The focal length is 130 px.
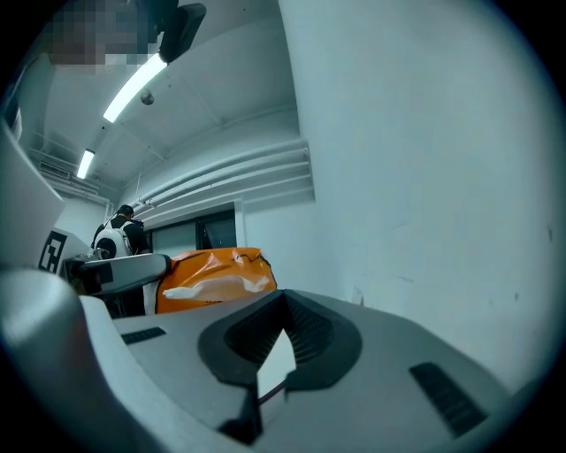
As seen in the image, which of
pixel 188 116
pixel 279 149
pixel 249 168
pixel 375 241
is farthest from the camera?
pixel 188 116

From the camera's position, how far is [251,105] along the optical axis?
1.638 meters

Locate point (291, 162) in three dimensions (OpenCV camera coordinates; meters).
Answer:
(0.066, -0.627, 1.316)

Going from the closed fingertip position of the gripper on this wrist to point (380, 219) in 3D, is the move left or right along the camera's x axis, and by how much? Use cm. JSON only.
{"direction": "right", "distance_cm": 21.9}

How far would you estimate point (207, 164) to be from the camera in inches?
66.75

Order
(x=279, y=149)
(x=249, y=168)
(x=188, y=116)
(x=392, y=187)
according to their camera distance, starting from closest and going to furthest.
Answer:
(x=392, y=187) → (x=279, y=149) → (x=249, y=168) → (x=188, y=116)

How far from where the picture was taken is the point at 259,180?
5.186ft

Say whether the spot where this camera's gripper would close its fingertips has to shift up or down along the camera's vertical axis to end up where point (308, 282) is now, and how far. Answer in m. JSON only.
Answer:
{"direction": "down", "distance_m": 0.587}

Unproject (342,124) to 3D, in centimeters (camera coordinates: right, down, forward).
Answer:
(17.3, -29.6, 33.0)

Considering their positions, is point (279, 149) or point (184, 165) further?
point (184, 165)

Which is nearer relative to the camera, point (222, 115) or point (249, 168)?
point (249, 168)

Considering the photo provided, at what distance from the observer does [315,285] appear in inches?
52.34

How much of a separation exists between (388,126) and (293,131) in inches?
69.89

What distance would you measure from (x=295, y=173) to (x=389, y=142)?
144.0 centimetres

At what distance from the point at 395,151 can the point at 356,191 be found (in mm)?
202

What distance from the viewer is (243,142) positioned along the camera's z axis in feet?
5.447

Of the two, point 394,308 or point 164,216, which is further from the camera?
point 164,216

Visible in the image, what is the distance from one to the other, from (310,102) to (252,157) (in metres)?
0.686

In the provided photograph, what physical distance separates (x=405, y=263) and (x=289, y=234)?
127.3 centimetres

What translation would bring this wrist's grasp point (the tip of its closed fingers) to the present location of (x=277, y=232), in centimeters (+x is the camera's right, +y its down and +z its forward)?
(-7.9, 5.2, 136.3)

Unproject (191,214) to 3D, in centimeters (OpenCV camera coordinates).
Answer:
(-138.7, -12.1, 174.5)

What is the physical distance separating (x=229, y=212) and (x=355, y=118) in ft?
6.079

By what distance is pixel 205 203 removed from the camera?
1657mm

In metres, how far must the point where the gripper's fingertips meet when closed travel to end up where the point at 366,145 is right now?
0.327

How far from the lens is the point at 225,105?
1534mm

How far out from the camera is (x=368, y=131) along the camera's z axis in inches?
8.72

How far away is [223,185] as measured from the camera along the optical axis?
1.555 m
